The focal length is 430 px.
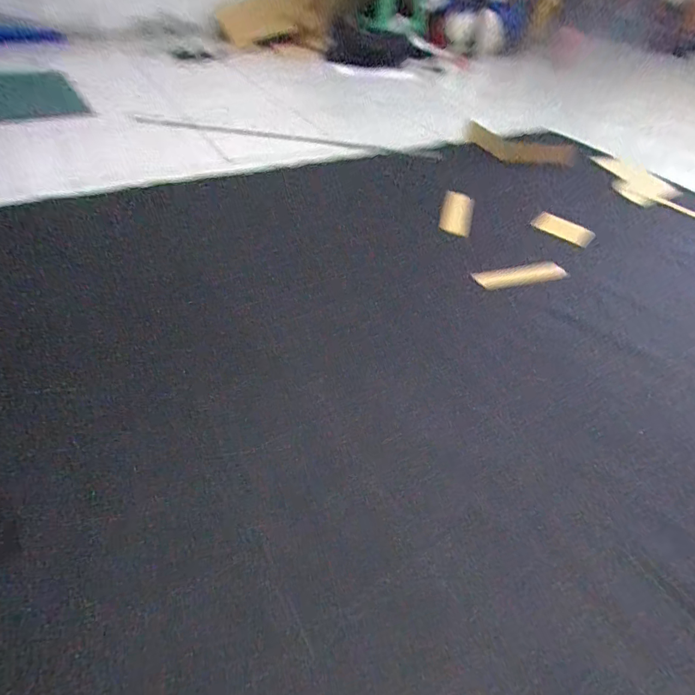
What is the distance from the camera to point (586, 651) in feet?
1.589

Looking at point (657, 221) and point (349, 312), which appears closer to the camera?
point (349, 312)

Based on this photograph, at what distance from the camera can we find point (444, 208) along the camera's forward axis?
1.100 meters

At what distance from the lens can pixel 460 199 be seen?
113.3cm

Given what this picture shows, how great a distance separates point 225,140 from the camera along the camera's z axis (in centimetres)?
141.2

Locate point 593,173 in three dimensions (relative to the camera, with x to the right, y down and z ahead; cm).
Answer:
(76.0, -53.8, 131.5)

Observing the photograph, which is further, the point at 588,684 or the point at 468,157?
the point at 468,157

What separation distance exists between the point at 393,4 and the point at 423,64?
1.293ft

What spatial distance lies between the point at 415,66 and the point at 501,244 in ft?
4.984

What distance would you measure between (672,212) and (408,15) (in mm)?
1697

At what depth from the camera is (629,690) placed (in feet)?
1.514

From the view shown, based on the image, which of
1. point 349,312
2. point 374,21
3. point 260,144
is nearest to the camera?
point 349,312

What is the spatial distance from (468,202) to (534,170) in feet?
0.979

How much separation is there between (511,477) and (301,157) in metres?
1.093

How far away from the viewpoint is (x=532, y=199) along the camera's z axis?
131.6 cm

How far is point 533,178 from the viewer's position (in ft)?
4.219

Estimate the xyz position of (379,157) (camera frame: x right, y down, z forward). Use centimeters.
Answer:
(9.8, -57.6, 129.1)

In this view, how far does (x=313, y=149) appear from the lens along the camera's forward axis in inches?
52.23

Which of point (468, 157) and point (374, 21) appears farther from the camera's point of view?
point (374, 21)

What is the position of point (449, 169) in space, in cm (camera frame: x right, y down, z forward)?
(31.5, -55.2, 132.0)

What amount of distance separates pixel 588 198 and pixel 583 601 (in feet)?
3.912

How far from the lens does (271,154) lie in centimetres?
152.2

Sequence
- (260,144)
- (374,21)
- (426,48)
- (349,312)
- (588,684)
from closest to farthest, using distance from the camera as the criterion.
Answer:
(588,684)
(349,312)
(260,144)
(374,21)
(426,48)
